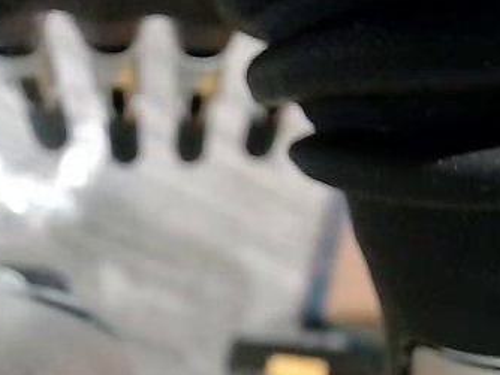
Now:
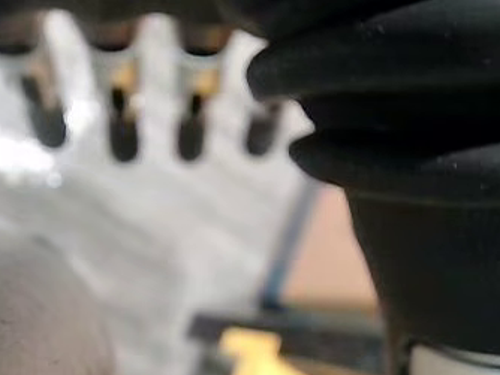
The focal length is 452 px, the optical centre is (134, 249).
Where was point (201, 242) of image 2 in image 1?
[233, 263]
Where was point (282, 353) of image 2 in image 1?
out of view
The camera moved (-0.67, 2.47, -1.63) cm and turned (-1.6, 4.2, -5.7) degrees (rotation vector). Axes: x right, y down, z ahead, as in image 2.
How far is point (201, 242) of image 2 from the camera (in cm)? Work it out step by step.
Match in image 1: (233, 263)
Lens distortion: small
Without the rotation = (233, 263) rotated by (1.6, -4.2, 5.7) degrees = (198, 258)
Shift in y = 258 - 242 = 16 px
Pixels from centre = 258 - 249 = 9 px
Depth = (focal length * move down - pixels from centre * move ahead) / shift = (452 * 2.47 - 9 * (-1.63)) / 16 = (1116.44 - (-14.67)) / 16 = 1131.11 / 16 = 70.7 cm
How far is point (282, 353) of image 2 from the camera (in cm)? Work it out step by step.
Match in image 1: out of view, so can't triangulate
Depth by eye ≈ 49.7 cm
